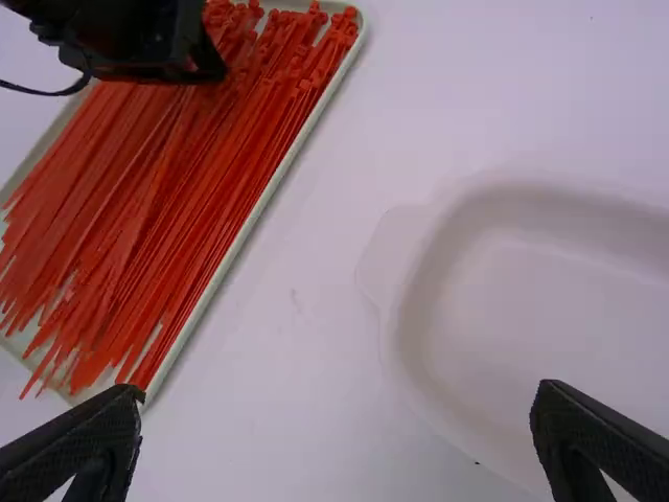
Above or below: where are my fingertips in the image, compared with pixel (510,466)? Above.
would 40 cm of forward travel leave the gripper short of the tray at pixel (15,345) No.
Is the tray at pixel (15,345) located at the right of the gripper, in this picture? No.
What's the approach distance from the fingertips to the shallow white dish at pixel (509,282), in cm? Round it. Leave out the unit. 13
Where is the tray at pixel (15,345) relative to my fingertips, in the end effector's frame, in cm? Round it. left: 25; down: 13; forward: 18
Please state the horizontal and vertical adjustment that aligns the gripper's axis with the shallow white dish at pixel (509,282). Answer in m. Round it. right: 0.10; down: 0.04
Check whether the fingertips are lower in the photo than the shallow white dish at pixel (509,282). Yes.
